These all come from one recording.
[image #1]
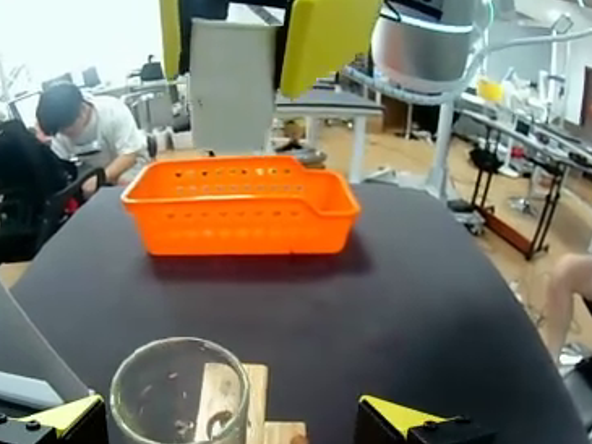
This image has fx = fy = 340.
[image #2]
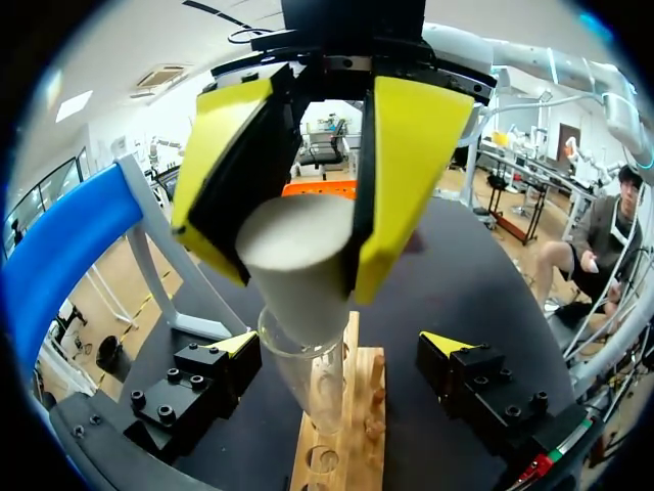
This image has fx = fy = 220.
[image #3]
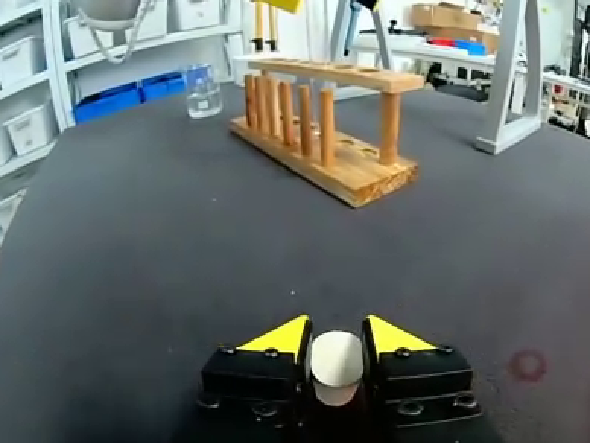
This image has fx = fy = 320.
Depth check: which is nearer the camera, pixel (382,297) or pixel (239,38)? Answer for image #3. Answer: pixel (382,297)
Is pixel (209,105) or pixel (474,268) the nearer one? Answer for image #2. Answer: pixel (209,105)
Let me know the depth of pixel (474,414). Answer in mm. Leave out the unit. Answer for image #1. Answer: 247
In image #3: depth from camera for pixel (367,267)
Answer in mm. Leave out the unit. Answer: 169
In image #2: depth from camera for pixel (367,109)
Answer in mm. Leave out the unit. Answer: 67
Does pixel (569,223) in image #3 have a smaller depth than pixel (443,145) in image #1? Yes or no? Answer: yes
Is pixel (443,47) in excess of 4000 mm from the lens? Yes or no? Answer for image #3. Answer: no
